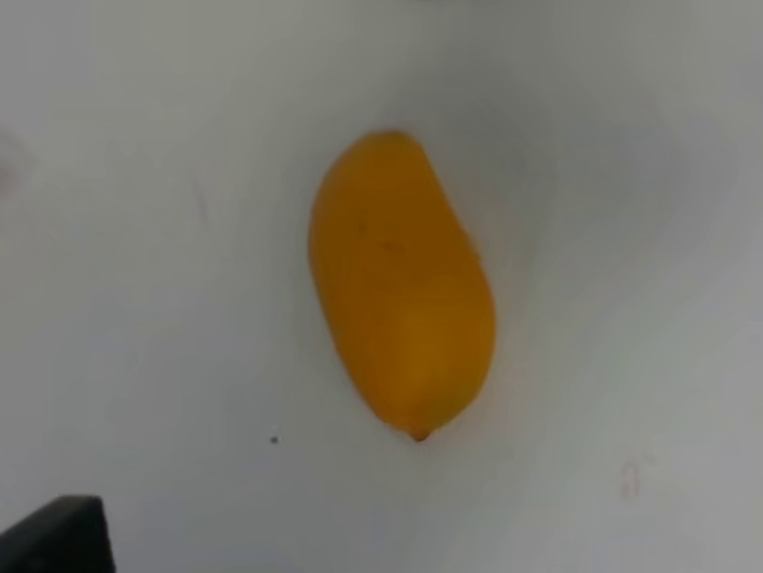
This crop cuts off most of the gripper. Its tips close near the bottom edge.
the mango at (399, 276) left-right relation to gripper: Left.
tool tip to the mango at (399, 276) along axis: 21 centimetres.
